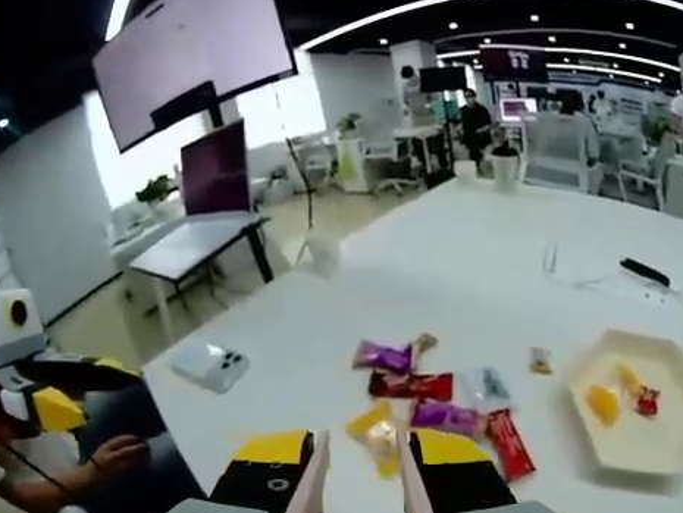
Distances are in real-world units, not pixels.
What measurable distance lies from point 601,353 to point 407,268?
37.5cm

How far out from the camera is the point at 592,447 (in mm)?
182

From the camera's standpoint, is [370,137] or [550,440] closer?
[550,440]

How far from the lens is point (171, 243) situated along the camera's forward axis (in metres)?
0.761

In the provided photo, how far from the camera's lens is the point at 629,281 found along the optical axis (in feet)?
1.229

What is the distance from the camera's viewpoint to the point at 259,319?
0.526 metres

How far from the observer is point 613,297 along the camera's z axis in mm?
357

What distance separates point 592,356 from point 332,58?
6.170 metres

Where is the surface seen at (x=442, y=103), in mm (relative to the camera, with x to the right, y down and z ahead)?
(1213, -1932, 3395)

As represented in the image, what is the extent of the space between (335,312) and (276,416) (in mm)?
208

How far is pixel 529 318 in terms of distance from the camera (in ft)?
1.240

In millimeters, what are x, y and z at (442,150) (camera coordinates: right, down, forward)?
(1328, -1445, 3853)

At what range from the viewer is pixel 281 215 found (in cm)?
404.6

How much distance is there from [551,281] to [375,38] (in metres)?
6.218

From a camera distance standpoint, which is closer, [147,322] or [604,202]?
[604,202]

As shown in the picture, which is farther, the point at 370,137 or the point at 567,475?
the point at 370,137

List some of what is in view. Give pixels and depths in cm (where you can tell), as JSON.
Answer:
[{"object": "laptop", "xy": [216, 169], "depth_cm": 74.0}, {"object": "container", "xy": [635, 402]}, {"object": "small loose sweet", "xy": [539, 359], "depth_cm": 30.2}, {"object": "yellow snack", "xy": [379, 432], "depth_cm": 26.5}]

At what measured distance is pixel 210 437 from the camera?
1.022ft
